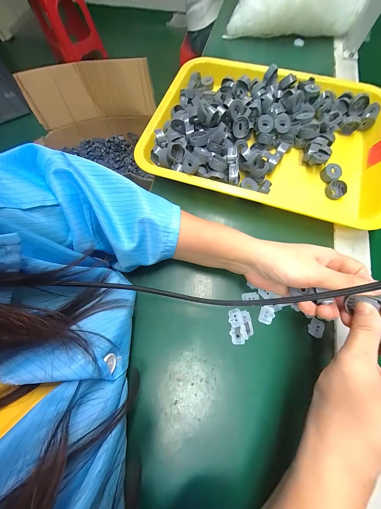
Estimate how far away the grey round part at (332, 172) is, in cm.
28.5
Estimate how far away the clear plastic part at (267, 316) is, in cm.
22.7
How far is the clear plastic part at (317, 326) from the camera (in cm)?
22.2
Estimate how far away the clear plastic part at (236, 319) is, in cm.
22.4
